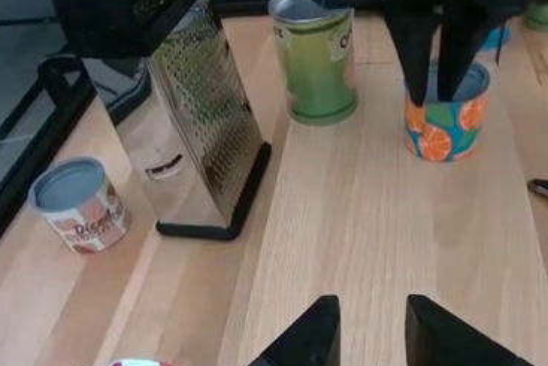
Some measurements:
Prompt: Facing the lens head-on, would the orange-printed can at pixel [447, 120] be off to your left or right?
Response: Left.

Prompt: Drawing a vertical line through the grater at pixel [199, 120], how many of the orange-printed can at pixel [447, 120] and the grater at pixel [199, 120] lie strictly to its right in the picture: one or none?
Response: One.

